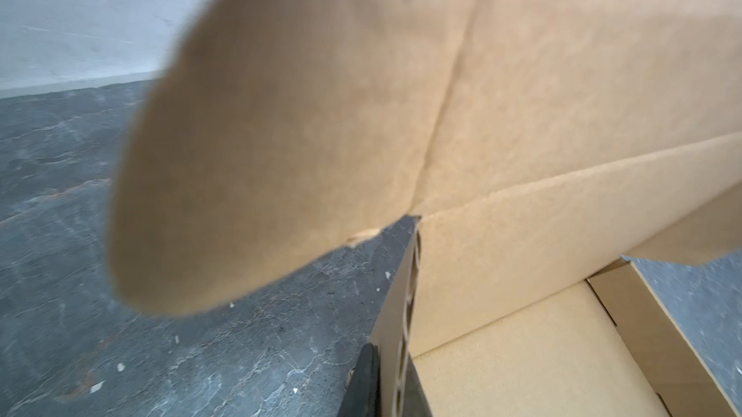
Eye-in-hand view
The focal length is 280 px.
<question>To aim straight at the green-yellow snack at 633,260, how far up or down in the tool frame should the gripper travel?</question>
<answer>Not in view.</answer>
